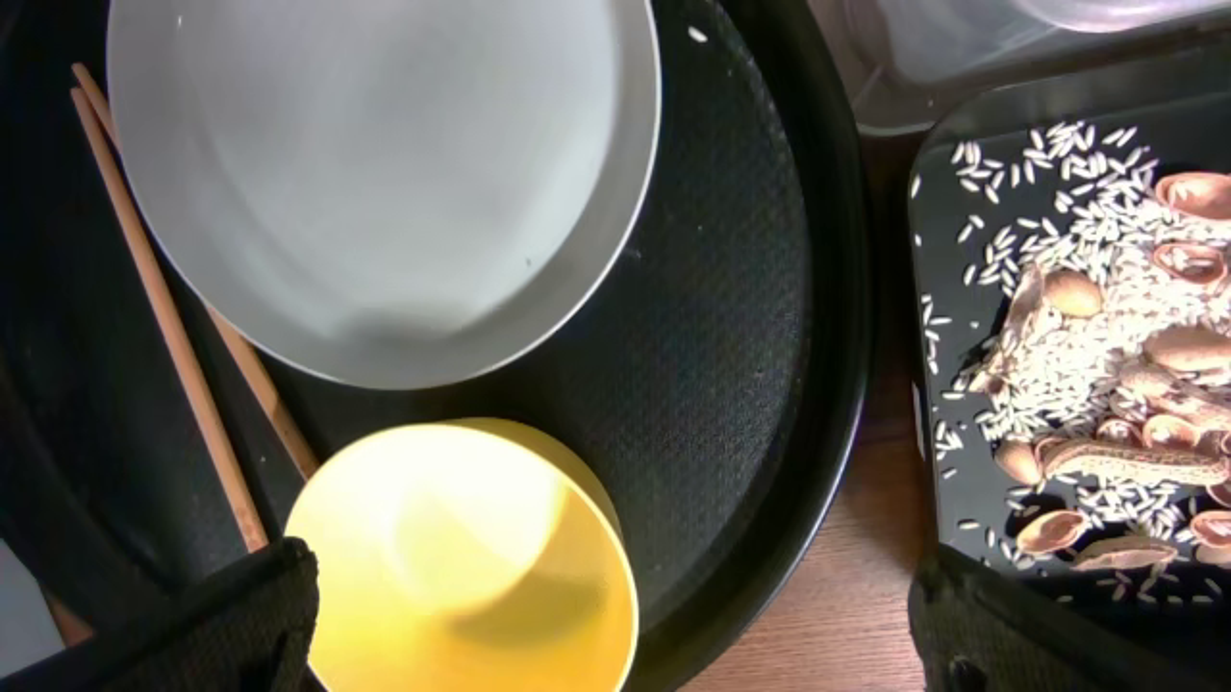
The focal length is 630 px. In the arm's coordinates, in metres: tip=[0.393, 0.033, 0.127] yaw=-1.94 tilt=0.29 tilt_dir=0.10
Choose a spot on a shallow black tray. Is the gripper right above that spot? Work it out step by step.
Shallow black tray: pixel (695, 383)
Spot straight below the gripper: (662, 381)
Gap right in the image ≈ 0.011 m
Gap up in the image ≈ 0.000 m
Image right, in the arm's axes = (cos(yaw), sin(yaw)) = (cos(-1.94), sin(-1.94)) = (-0.361, -0.933)
Image up, in the arm's axes = (-sin(yaw), cos(yaw)) = (0.933, -0.361)
Move = gap right × image right + gap up × image up = 0.011 × (-0.361, -0.933) + 0.000 × (0.933, -0.361) = (-0.004, -0.010) m
Goal = tip + move = (0.393, 0.033) + (-0.004, -0.010) = (0.389, 0.023) m
Length of the move = √((-0.004)² + (-0.010)²) = 0.011 m
Lined up (within 0.02 m)? 0.011 < 0.02, so yes
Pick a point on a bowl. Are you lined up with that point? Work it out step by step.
Bowl: pixel (454, 525)
Spot straight below the gripper: (662, 381)
Gap right in the image ≈ -0.079 m
Gap up in the image ≈ -0.059 m
Image right, in the arm's axes = (cos(yaw), sin(yaw)) = (cos(-1.94), sin(-1.94)) = (-0.361, -0.933)
Image up, in the arm's axes = (-sin(yaw), cos(yaw)) = (0.933, -0.361)
Move = gap right × image right + gap up × image up = -0.079 × (-0.361, -0.933) + (-0.059) × (0.933, -0.361) = (-0.027, 0.095) m
Goal = tip + move = (0.393, 0.033) + (-0.027, 0.095) = (0.366, 0.128) m
Length of the move = √((-0.027)² + 0.095²) = 0.099 m
Lined up (within 0.02 m)? 0.099 ≥ 0.02, so no
